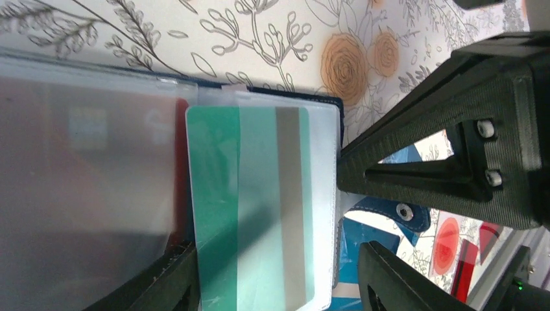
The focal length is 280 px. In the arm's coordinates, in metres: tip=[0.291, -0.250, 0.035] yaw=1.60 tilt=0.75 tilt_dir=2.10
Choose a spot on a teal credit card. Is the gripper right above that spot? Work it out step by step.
Teal credit card: at (249, 140)
Where the gripper would land: (260, 244)
Error right in the image ≈ -0.003 m
Error up in the image ≈ 0.038 m
Image right, in the arm's axes = (cos(yaw), sin(yaw)) = (cos(1.60), sin(1.60)) = (-0.029, 1.000)
Image up, in the arm's axes = (-sin(yaw), cos(yaw)) = (-1.000, -0.029)
Move = error right · image right + error up · image up = -0.003 · (-0.029, 1.000) + 0.038 · (-1.000, -0.029) = (-0.038, -0.004) m
Target = tip + move = (0.291, -0.250) + (-0.038, -0.004) = (0.253, -0.254) m
Distance to move = √((-0.038)² + (-0.004)²) = 0.038 m
Lined up (within 0.02 m)? 0.038 ≥ 0.02, so no
